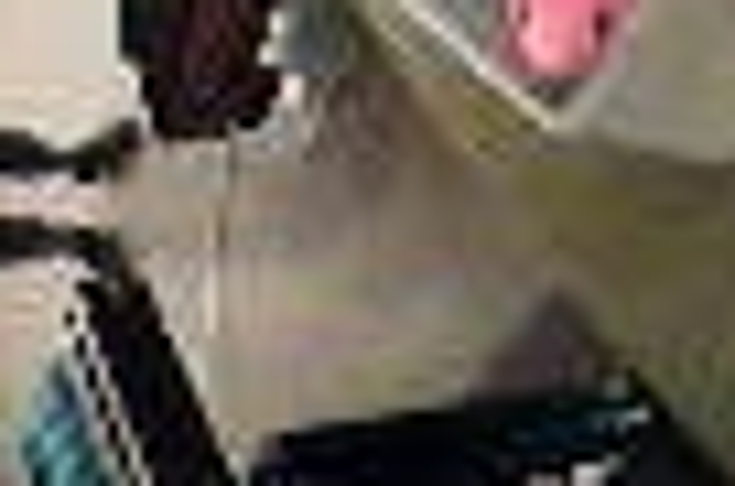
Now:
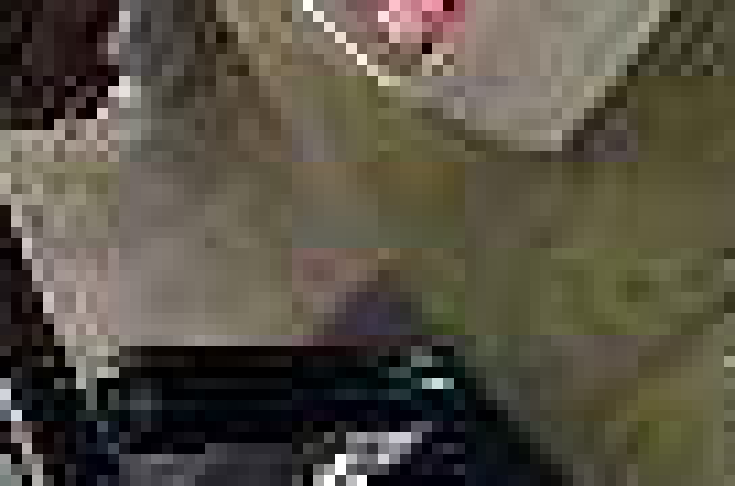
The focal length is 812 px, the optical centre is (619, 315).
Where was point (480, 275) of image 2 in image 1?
[663, 309]
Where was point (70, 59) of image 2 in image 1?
[229, 66]
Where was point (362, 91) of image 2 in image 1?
[511, 119]
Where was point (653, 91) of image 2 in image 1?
out of view
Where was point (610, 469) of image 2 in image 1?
out of view
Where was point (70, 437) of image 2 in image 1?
out of view
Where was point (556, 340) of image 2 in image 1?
out of view
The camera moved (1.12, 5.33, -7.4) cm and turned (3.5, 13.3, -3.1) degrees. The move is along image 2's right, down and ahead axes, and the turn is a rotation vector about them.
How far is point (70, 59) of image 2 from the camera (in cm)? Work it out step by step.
Same point in image 1: (229, 66)
Lens distortion: too large to triangulate
Estimated depth: about 114.9 cm
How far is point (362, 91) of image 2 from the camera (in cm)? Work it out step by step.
Same point in image 1: (511, 119)
Lens distortion: too large to triangulate
Estimated depth: about 64.3 cm
